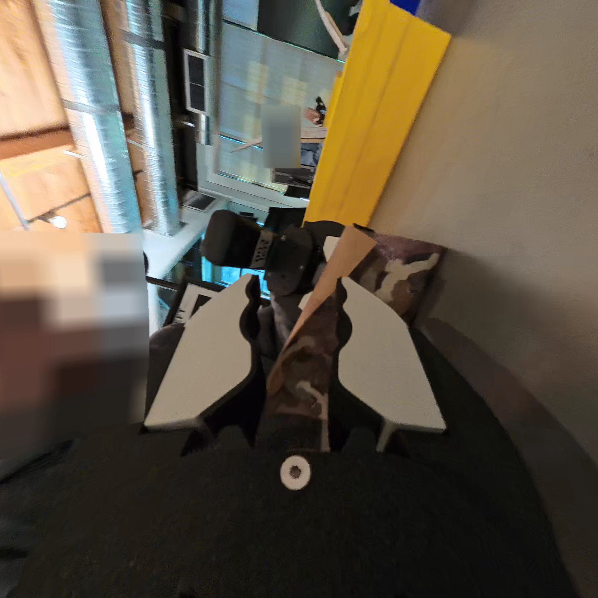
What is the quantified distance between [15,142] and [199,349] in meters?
3.553

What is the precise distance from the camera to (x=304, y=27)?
2886mm

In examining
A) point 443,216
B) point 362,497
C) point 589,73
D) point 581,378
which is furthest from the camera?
point 443,216

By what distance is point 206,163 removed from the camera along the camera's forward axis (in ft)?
16.150

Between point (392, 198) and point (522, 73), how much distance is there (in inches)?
6.91

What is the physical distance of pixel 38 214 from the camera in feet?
8.526

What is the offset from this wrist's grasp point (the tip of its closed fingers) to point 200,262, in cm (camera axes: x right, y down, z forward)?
(-192.4, -69.8, 475.6)

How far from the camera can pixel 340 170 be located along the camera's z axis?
0.353 meters

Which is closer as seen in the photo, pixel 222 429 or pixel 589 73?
pixel 222 429

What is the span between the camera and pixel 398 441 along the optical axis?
0.061 meters

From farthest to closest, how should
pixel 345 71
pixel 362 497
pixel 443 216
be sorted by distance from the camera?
pixel 345 71 → pixel 443 216 → pixel 362 497

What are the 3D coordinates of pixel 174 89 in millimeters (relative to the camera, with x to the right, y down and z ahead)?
(-1888, -3178, 3807)

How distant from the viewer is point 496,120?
16.3 centimetres

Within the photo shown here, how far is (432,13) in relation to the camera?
0.375m

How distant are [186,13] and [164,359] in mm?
5458

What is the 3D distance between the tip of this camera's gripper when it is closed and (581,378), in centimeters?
11.8

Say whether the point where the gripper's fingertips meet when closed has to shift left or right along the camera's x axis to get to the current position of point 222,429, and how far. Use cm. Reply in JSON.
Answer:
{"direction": "left", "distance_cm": 1.7}

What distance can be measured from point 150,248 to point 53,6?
2.346 meters

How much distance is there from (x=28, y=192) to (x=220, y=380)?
12.146 ft

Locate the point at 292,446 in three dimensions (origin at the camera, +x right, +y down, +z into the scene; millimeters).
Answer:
(-10, 222, 377)

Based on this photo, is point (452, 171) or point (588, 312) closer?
point (588, 312)

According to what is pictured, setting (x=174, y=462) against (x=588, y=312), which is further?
(x=588, y=312)

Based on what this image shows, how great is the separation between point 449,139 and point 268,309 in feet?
1.352

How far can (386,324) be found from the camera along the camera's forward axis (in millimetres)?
94

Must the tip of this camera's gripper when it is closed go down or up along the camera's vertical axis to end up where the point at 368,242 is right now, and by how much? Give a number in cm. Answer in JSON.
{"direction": "up", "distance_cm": 2.4}

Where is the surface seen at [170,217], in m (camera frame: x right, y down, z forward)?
(-1.955, -1.235, 3.818)

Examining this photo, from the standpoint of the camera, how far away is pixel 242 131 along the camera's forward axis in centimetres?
477.7
